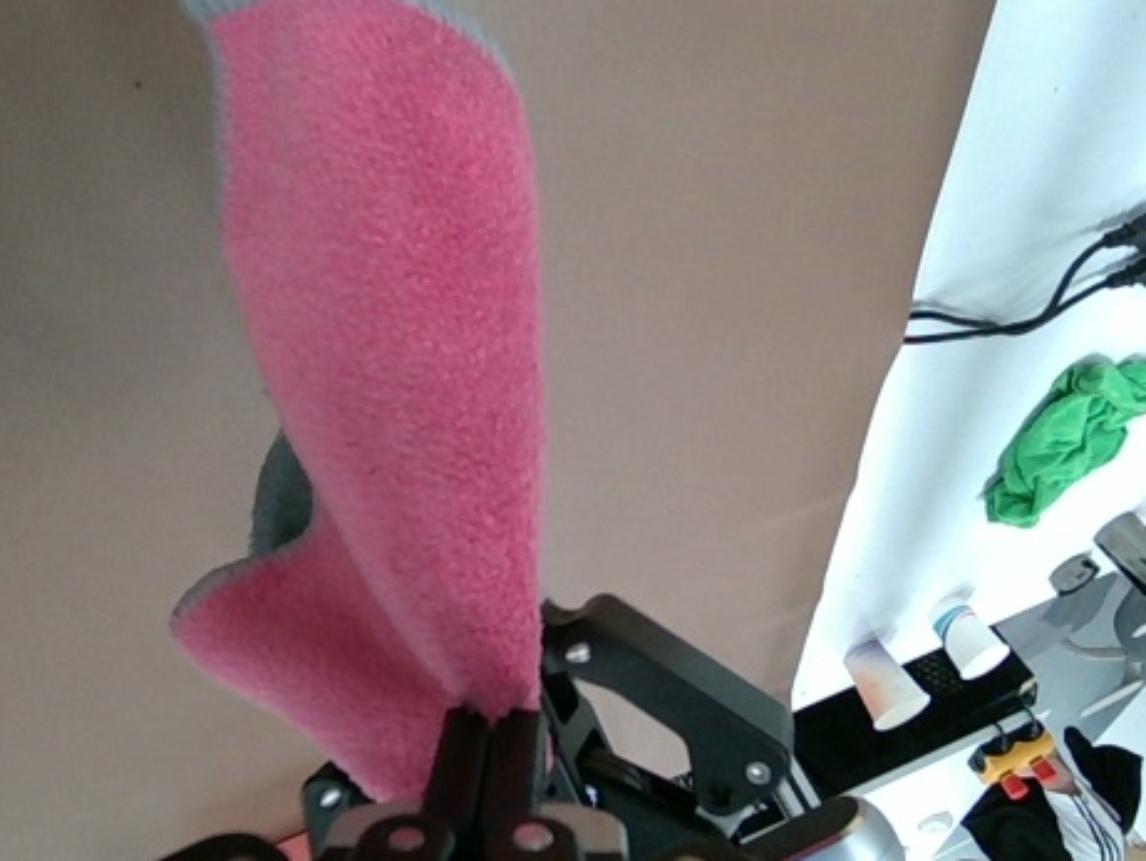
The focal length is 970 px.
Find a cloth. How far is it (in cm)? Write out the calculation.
Location: (1077, 432)
Opposite edges: (987, 512), (1145, 359)
Apparent span = √((1145 - 987)² + (512 - 359)²) = 220 px
Physical span ≈ 20.6 cm
Depth = focal length · physical span / apparent span = 970 · 20.6 / 220 = 90.8 cm
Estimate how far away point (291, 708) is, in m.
0.17
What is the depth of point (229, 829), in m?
0.83
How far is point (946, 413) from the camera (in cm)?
83.3
